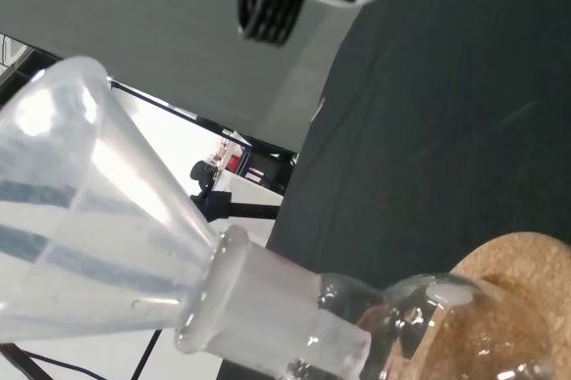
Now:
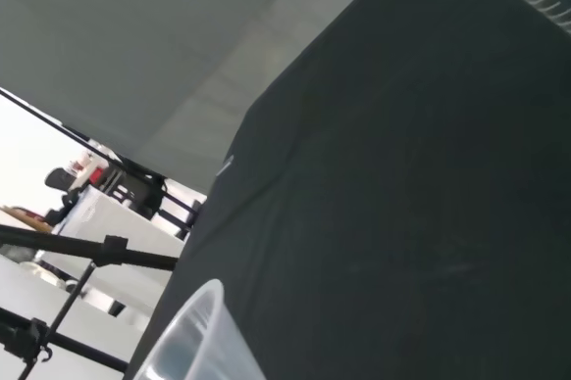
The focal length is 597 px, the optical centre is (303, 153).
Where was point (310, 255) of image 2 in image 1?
[381, 157]
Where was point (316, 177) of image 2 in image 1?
[389, 83]
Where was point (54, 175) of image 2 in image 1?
[197, 168]
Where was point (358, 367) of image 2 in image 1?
[420, 250]
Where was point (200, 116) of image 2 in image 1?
[309, 81]
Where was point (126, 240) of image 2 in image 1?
[228, 193]
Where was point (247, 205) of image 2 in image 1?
[333, 135]
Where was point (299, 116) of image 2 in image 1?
[378, 34]
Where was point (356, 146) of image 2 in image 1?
[425, 36]
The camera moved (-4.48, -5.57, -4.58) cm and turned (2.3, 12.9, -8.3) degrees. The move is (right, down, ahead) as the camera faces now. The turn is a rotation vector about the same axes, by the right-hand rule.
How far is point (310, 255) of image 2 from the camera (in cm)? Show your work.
Match in image 1: (381, 157)
Lens distortion: small
With the camera's turn undone = (381, 157) rotated by (-2.3, -12.9, 8.3) degrees = (243, 182)
Parallax in y = 182 - 255 = -73 px
Pixels from centre = 182 - 153 = 29 px
Depth = (focal length * move down - pixels from centre * move ahead) / parallax = (597 * (-5.57) - 29 * (-4.58)) / (-73) = (-3325.29 - (-132.82)) / (-73) = -3192.47 / (-73) = 43.7 cm
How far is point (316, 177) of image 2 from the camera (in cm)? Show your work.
Match in image 1: (389, 83)
Lens distortion: small
With the camera's turn undone = (389, 83) rotated by (-2.3, -12.9, 8.3) degrees = (262, 111)
Parallax in y = 111 - 177 = -66 px
Pixels from centre = 111 - 153 = -42 px
Depth = (focal length * move down - pixels from centre * move ahead) / parallax = (597 * (-5.57) - (-42) * (-4.58)) / (-66) = (-3325.29 - 192.36) / (-66) = -3517.65 / (-66) = 53.3 cm
